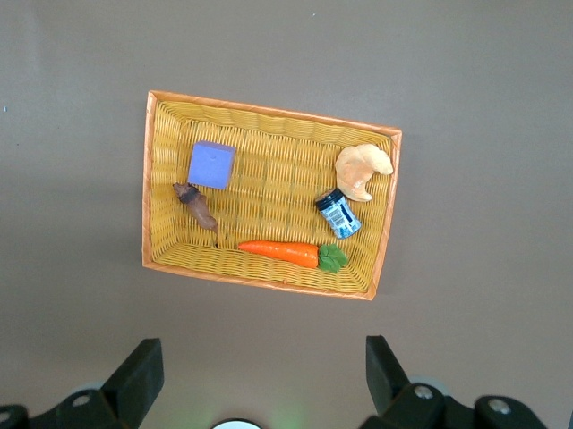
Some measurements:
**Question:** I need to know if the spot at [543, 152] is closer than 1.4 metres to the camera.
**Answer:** Yes

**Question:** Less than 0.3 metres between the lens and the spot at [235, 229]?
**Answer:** No

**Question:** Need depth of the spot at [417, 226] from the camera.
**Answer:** Approx. 0.613 metres

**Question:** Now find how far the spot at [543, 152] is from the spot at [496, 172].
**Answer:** Approx. 0.085 metres

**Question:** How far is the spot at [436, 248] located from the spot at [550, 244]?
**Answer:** Approx. 0.207 metres

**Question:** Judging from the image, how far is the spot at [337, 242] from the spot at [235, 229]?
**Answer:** Approx. 0.179 metres

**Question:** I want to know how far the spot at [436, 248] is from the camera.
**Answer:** Approx. 0.621 metres

